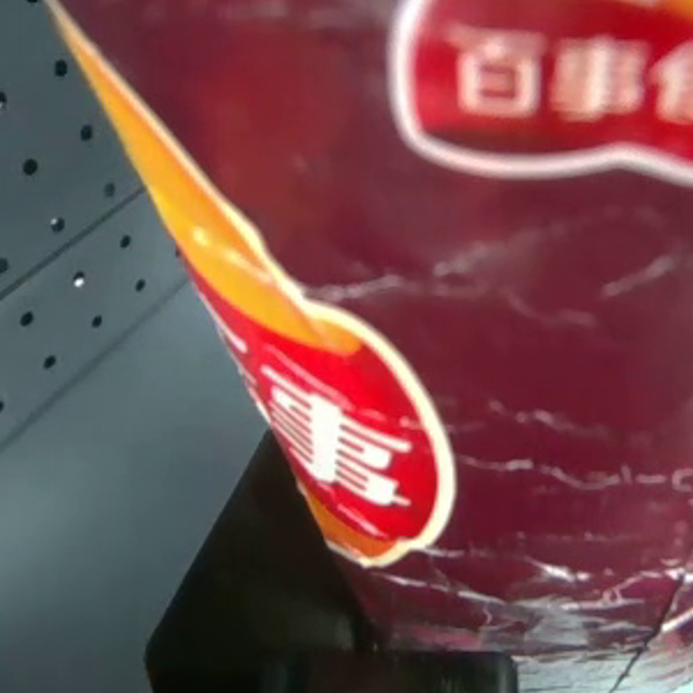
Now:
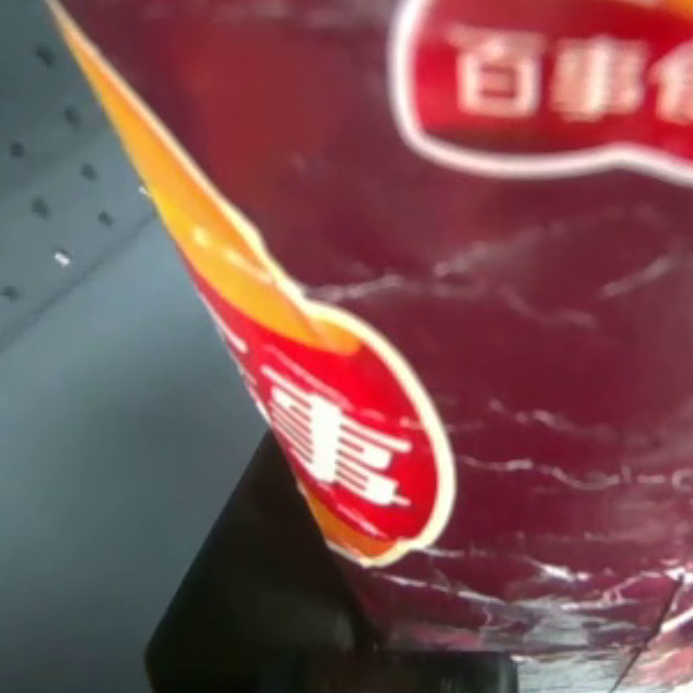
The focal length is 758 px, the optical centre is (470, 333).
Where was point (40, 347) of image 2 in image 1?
[125, 375]
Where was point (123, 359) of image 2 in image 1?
[202, 385]
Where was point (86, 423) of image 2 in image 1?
[171, 446]
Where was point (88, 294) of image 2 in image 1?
[166, 325]
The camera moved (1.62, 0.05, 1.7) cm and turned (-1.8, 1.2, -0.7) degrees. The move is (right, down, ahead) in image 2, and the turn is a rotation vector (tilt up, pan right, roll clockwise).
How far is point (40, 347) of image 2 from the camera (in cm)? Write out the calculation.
Same point in image 1: (125, 375)
Lens distortion: small
Without the rotation = (125, 375) rotated by (1.8, -1.2, 0.7) degrees = (106, 347)
Shift in x = 106 − 40 = 66 px
Pixels from centre = 106 − 470 = -364 px
Depth = (focal length × move right − pixels from centre × move ahead) / shift = (758 × 1.62 − (-364) × 1.7) / 66 = (1227.96 − (-618.8)) / 66 = 1846.76 / 66 = 28.0 cm
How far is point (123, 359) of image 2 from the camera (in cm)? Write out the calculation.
Same point in image 1: (202, 385)
Lens distortion: small
Without the rotation = (202, 385) rotated by (1.8, -1.2, 0.7) degrees = (184, 358)
Shift in x = 184 − 123 = 61 px
Pixels from centre = 184 − 470 = -286 px
Depth = (focal length × move right − pixels from centre × move ahead) / shift = (758 × 1.62 − (-286) × 1.7) / 61 = (1227.96 − (-486.2)) / 61 = 1714.16 / 61 = 28.1 cm
